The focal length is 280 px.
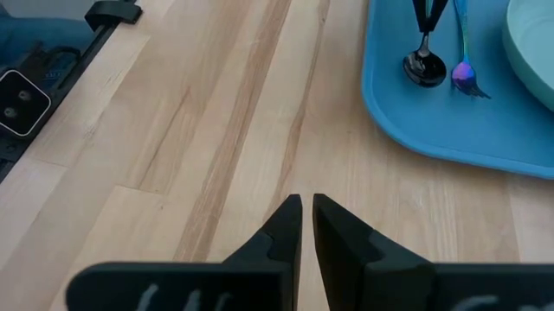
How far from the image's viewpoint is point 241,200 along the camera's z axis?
8.70 inches

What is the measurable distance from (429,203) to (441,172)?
0.032 metres

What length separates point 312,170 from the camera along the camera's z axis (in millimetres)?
235

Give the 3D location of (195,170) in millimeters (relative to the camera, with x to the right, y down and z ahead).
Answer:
(-68, 12, 232)

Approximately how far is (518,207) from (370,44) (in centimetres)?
18.9

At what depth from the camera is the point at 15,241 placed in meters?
0.203

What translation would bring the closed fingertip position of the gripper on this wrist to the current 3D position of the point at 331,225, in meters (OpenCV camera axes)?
(0.004, 0.000, -0.032)

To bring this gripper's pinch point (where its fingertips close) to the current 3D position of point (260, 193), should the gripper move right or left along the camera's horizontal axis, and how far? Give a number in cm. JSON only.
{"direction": "left", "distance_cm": 2.5}

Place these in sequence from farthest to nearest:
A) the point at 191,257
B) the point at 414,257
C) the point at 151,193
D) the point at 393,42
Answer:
the point at 393,42 → the point at 151,193 → the point at 191,257 → the point at 414,257

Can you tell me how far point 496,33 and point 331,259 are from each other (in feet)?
1.234

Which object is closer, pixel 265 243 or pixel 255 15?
pixel 265 243

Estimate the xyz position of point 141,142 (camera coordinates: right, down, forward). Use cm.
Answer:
(-11.8, -1.3, 24.2)

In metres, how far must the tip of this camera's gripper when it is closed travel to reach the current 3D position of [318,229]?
0.019

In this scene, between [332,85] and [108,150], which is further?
[332,85]

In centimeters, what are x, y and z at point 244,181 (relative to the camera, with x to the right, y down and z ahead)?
(-2.7, 2.1, 22.8)

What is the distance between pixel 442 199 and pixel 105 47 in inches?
14.00

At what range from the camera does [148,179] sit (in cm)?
22.7

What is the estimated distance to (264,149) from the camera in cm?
24.3

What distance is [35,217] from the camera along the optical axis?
211mm

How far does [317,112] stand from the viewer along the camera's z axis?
0.262m

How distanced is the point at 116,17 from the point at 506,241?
42.6 centimetres

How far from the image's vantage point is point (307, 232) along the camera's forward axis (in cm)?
21.2

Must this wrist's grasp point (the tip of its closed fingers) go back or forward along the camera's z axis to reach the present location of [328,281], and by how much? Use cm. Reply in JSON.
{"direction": "back", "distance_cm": 2.5}

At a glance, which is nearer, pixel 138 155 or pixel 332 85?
pixel 138 155

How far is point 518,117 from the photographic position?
10.48 inches

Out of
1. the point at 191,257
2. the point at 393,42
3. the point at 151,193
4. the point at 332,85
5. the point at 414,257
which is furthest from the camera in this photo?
the point at 393,42

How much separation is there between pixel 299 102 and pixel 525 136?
0.211m
